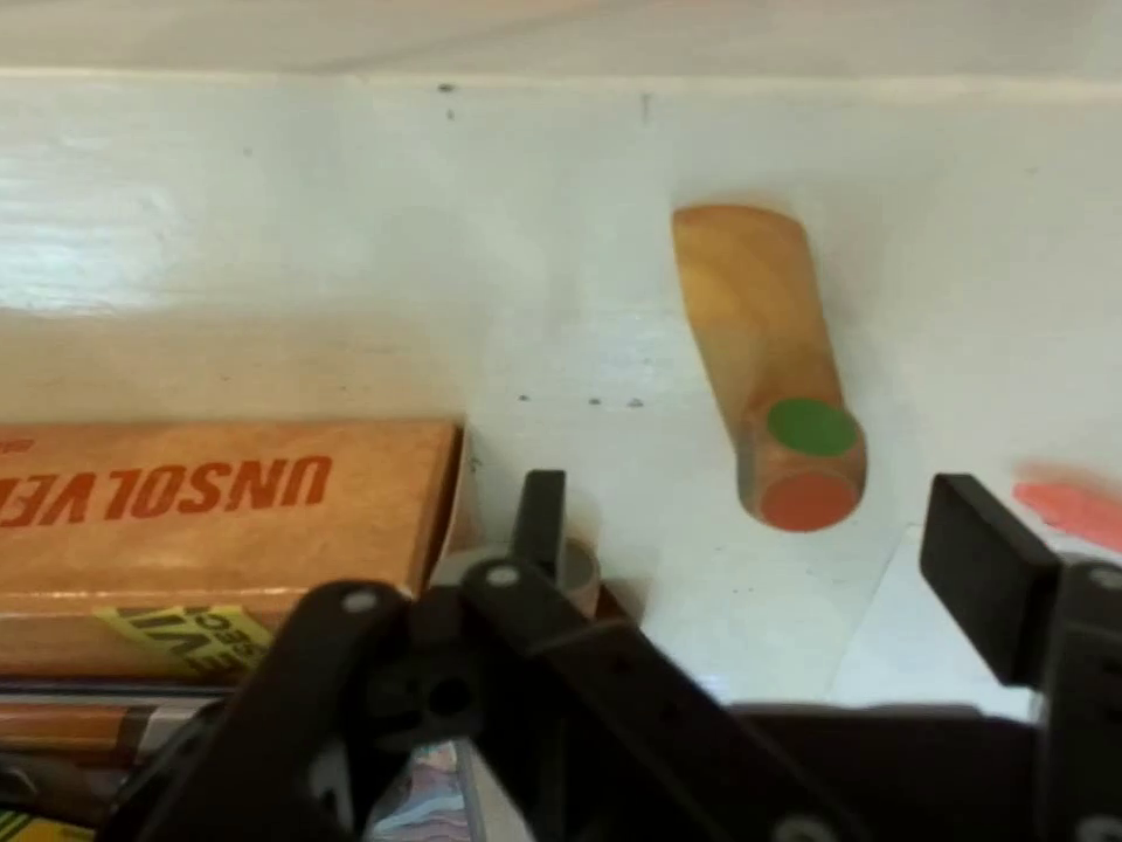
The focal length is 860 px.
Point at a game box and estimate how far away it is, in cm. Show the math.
Location: (347, 490)
Edges: (145, 423), (149, 682)
Size in pixels = sqrt((149 - 145)^2 + (682 - 423)^2) = 259 px
True size ≈ 5.7 cm
Distance = focal length * true size / size in pixels = 860 * 5.7 / 259 = 18.9 cm
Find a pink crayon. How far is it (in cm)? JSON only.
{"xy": [1116, 525], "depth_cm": 20.6}
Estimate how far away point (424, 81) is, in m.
0.149
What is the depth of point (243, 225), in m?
0.167
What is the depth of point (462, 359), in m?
0.187
